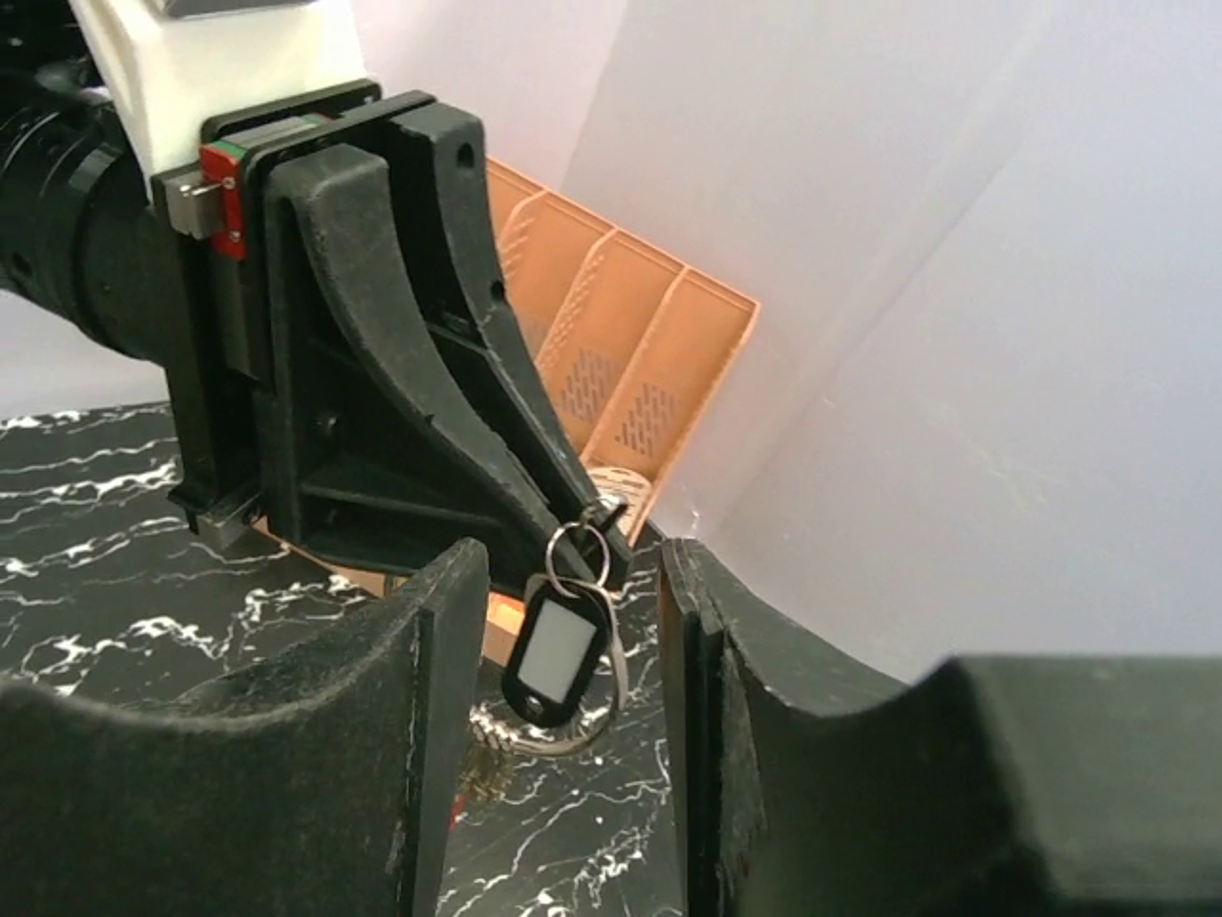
Does the width of the tag at column 566, row 629 exceed 5 centimeters?
1: No 2: Yes
Answer: 1
Estimate the camera's range to the tag at column 566, row 629.
1: 8.7 centimeters 2: 18.9 centimeters
Answer: 2
